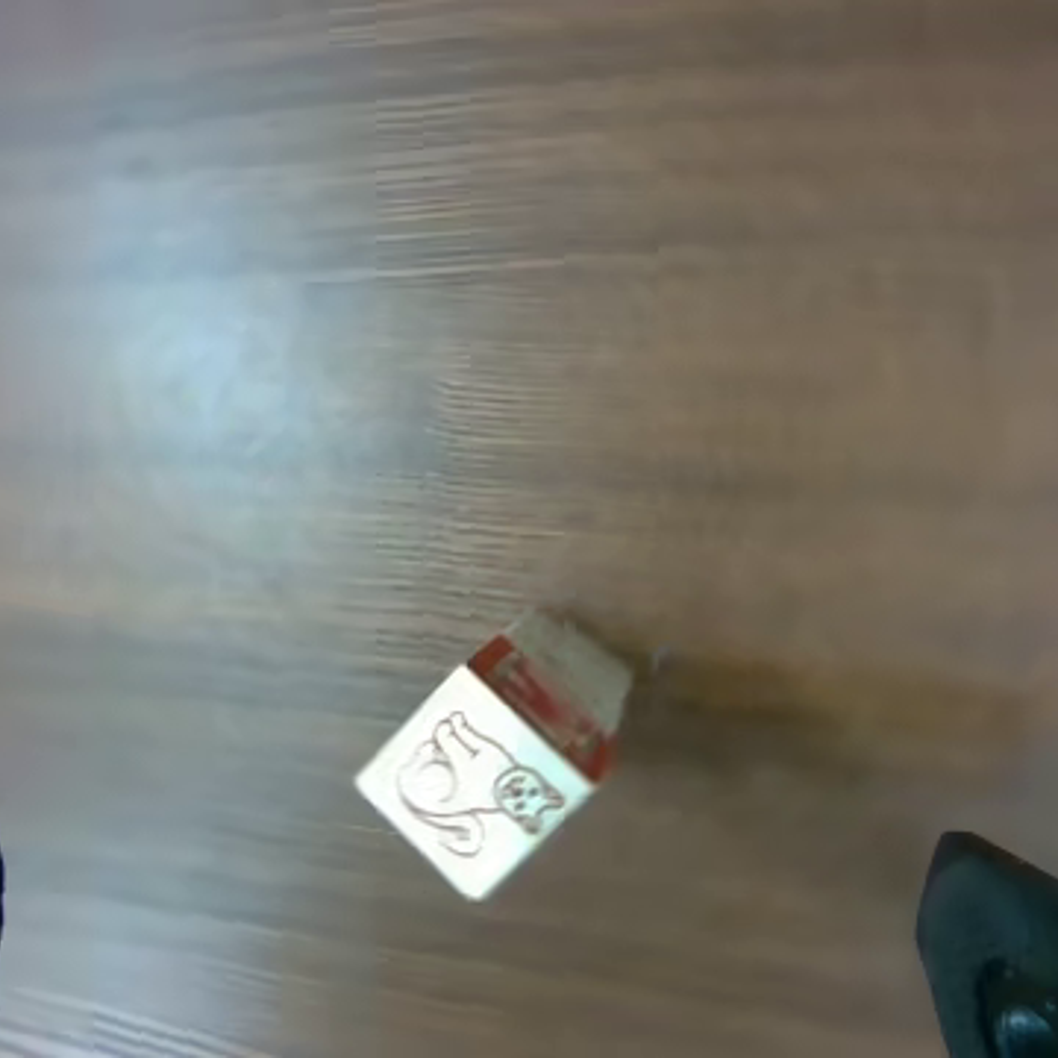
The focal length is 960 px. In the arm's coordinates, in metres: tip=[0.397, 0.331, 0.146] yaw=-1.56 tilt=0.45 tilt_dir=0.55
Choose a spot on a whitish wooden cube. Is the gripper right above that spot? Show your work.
Whitish wooden cube: at (492, 762)
Spot straight below the gripper: (570, 701)
Gap right in the image ≈ -0.011 m
Gap up in the image ≈ -0.008 m
Image right, in the arm's axes = (cos(yaw), sin(yaw)) = (cos(-1.56), sin(-1.56)) = (0.011, -1.000)
Image up, in the arm's axes = (-sin(yaw), cos(yaw)) = (1.000, 0.011)
Move = gap right × image right + gap up × image up = -0.011 × (0.011, -1.000) + (-0.008) × (1.000, 0.011) = (-0.008, 0.011) m
New position = tip + move = (0.397, 0.331) + (-0.008, 0.011) = (0.389, 0.342) m
Length of the move = √((-0.008)² + 0.011²) = 0.014 m
Lined up (within 0.02 m)? 0.014 < 0.02, so yes
